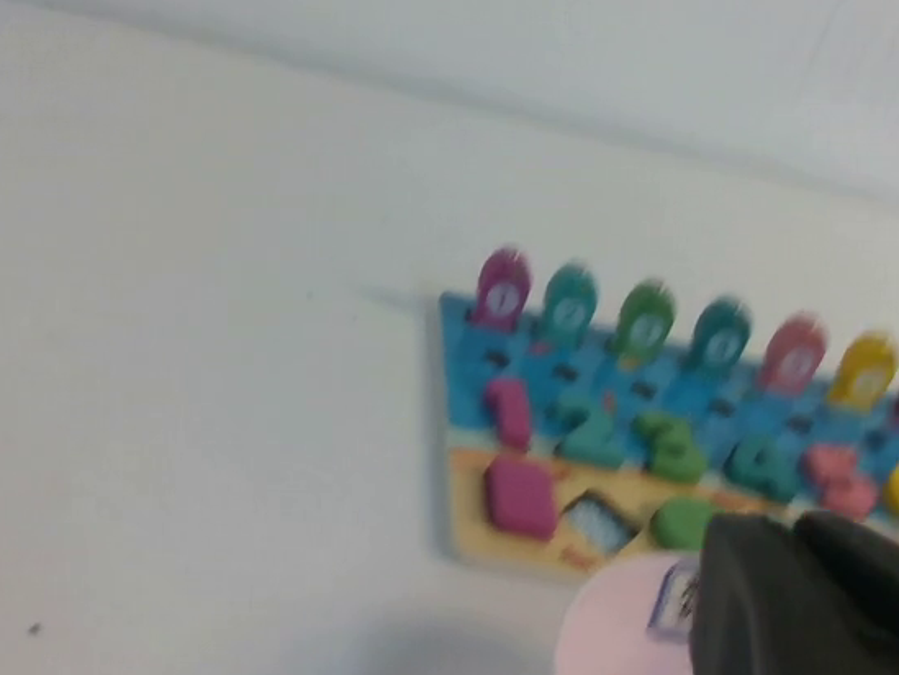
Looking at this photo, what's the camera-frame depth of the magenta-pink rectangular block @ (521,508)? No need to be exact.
36 cm

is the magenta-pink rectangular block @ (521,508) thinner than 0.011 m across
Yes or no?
no

